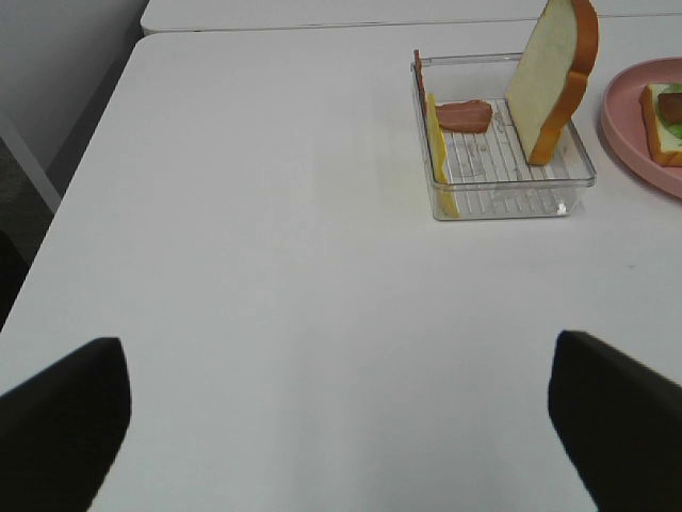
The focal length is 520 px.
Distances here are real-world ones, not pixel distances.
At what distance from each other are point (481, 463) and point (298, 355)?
142mm

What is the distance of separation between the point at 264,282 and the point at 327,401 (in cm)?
11.5

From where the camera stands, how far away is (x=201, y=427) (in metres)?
0.356

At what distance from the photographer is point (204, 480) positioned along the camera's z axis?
334 millimetres

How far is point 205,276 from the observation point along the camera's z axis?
438 mm

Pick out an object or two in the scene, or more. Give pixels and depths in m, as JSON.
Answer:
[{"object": "standing bread slice", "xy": [549, 75], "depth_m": 0.470}]

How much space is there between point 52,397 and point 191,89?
57.0 centimetres

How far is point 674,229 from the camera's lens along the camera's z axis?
45.3 cm

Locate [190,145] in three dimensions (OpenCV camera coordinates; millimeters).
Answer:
(-154, -90, 548)

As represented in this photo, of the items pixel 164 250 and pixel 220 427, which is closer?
pixel 220 427

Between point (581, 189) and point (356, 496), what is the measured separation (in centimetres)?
29.7

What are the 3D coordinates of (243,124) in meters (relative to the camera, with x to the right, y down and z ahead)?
(-0.103, -0.117, 0.568)

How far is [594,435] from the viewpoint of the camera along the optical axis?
0.343 feet

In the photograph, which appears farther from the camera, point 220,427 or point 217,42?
point 217,42

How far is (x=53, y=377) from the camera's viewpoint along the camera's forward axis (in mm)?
96

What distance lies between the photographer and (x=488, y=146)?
0.530 m

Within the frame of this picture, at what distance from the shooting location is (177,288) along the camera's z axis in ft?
1.417

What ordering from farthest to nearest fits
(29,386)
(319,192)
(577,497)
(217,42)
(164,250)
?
(217,42) > (319,192) > (164,250) > (577,497) > (29,386)
